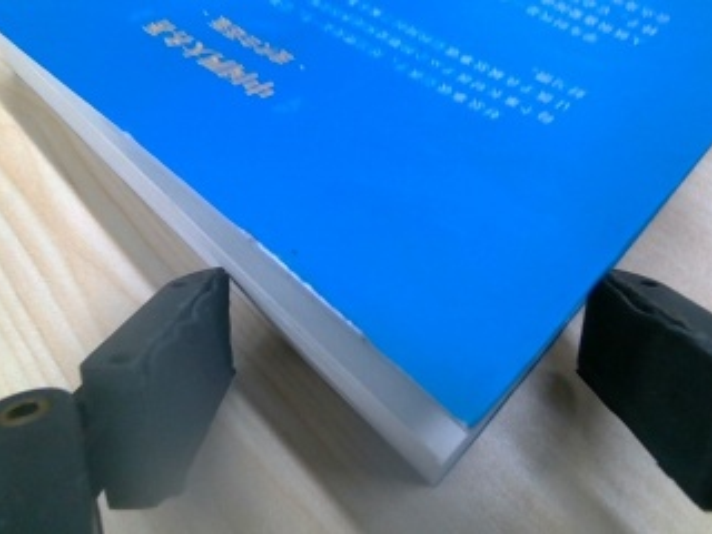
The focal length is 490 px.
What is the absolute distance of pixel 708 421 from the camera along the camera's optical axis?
0.063m

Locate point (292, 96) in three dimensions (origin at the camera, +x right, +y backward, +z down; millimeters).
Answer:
(-12, -89, -31)

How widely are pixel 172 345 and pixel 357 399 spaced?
3.6 centimetres

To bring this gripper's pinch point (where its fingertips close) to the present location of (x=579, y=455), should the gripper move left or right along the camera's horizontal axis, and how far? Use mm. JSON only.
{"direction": "right", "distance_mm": 36}

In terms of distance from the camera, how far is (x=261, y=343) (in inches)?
4.42

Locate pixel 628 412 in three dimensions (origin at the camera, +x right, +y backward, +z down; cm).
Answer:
(4.5, -7.9, 2.4)

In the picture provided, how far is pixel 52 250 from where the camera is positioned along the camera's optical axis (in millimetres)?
125

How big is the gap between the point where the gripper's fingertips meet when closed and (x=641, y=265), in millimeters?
62

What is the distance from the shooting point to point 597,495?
96 mm

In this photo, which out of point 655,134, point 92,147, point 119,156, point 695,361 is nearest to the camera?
point 695,361

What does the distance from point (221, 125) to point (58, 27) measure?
0.054m

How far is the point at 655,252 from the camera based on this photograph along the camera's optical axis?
0.120 metres

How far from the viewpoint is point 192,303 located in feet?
0.258

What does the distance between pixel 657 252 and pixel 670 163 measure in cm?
4.5

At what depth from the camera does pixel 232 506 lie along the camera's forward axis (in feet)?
0.317

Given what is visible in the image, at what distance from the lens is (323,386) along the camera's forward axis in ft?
0.352

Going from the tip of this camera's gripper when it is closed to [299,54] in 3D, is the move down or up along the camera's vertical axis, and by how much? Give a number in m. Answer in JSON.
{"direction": "up", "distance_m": 0.046}

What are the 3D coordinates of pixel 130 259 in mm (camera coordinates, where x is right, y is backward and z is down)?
(-57, -123, -2)

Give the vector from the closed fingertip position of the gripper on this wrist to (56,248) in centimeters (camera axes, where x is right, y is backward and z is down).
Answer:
(-8.7, -1.2, -1.1)

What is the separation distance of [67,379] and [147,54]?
74 mm

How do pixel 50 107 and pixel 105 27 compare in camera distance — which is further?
pixel 50 107

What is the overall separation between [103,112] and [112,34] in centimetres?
2.9

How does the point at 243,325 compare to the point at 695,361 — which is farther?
the point at 243,325

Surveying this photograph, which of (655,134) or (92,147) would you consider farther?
(92,147)

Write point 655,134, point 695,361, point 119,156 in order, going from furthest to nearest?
point 119,156 > point 655,134 > point 695,361

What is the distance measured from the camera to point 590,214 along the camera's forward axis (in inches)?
2.63

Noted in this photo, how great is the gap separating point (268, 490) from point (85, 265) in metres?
0.072
